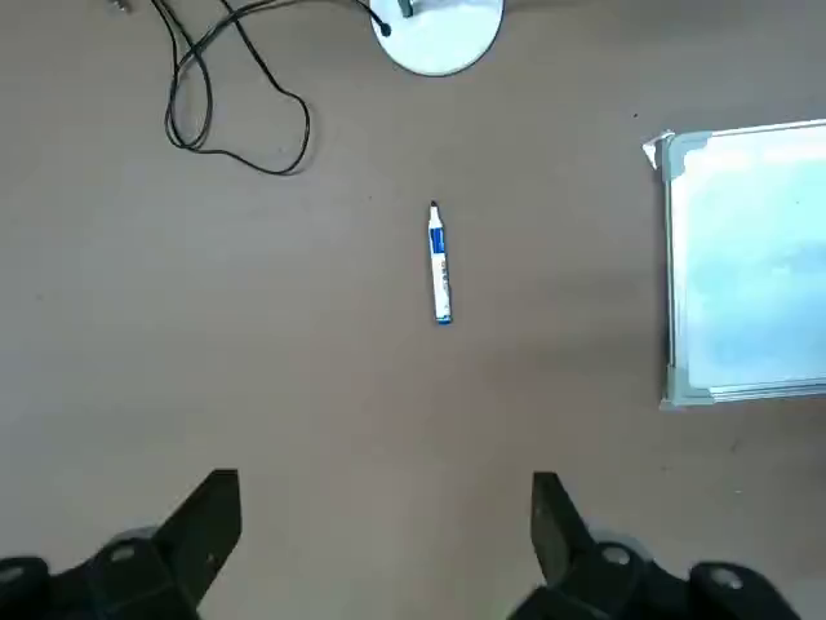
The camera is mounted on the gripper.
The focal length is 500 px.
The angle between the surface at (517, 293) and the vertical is 90°.
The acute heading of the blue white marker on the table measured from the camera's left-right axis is 85°.
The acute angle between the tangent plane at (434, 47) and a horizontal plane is 6°.
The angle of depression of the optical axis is 82°.
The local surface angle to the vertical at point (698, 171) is 88°.
